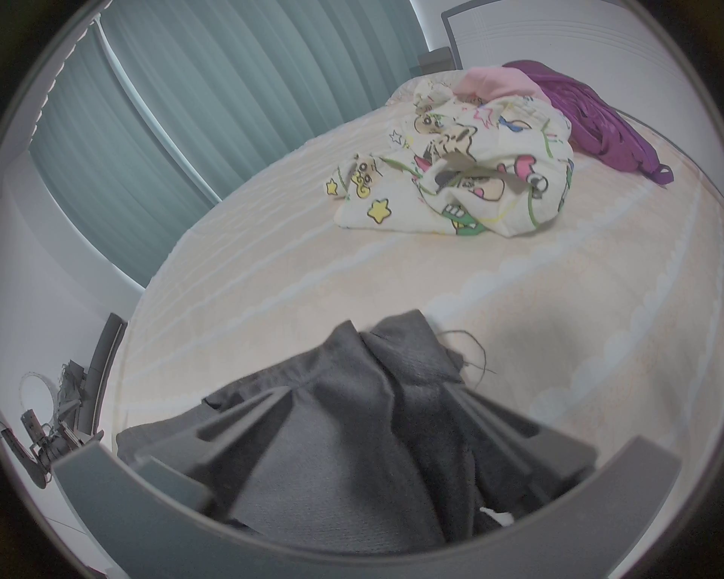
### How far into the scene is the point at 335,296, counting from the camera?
around 155 mm

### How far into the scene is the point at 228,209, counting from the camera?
around 624 mm

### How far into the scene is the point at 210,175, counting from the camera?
around 1076 mm

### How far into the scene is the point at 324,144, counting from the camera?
around 583 mm

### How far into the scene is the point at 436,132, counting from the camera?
around 179 mm

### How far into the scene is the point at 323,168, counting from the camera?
around 385 mm

